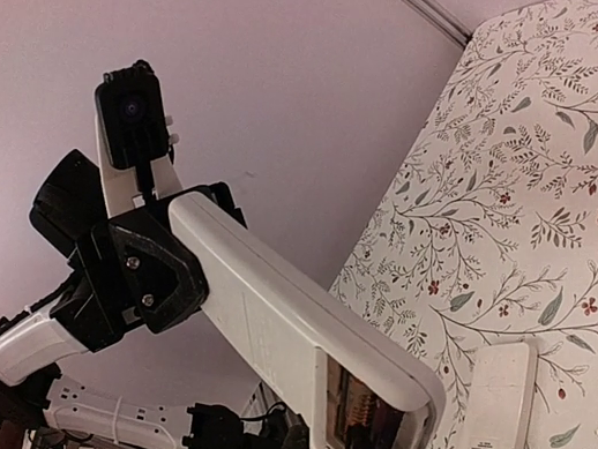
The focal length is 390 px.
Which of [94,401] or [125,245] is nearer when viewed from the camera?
[125,245]

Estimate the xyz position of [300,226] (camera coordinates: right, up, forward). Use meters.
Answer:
(0.003, -0.004, 0.667)

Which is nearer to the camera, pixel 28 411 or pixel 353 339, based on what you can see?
pixel 353 339

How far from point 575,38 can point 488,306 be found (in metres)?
0.344

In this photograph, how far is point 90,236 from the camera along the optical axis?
0.202 meters

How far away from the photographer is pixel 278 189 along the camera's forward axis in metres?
0.647

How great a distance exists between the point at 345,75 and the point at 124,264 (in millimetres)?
551

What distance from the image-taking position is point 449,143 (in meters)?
0.522

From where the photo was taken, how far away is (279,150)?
0.636 m

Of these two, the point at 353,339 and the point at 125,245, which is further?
the point at 125,245

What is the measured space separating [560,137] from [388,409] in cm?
37.5

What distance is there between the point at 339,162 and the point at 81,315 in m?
0.485

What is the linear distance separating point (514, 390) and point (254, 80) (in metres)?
0.557

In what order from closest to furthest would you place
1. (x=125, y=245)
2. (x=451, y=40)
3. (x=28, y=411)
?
(x=125, y=245) < (x=28, y=411) < (x=451, y=40)

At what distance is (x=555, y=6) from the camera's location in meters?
0.414

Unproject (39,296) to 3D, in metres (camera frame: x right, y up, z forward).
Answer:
(-0.451, -0.119, 0.575)

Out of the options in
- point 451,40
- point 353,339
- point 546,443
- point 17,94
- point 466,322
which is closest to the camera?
point 353,339

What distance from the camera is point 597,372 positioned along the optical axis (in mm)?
204

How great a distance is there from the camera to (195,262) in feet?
0.490

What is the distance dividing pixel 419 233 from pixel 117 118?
1.301ft

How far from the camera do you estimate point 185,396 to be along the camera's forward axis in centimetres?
68.2

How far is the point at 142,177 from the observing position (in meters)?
0.217

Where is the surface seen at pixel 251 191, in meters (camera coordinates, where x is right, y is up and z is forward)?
(-0.078, 0.054, 0.637)
